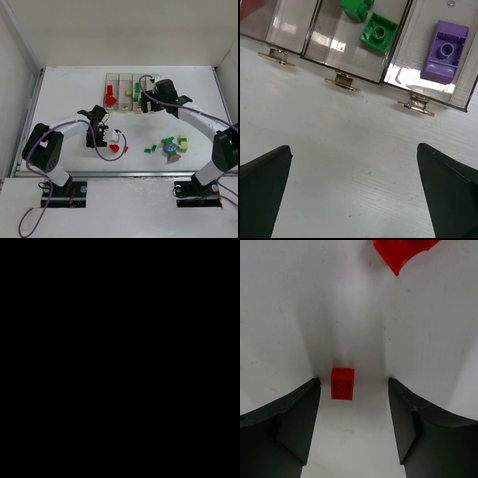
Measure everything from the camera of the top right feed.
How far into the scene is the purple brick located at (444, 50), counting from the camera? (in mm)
~230 millimeters.

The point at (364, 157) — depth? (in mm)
~269 millimeters.

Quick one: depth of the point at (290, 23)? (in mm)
~270 millimeters.

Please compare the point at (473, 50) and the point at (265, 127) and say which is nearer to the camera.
The point at (473, 50).

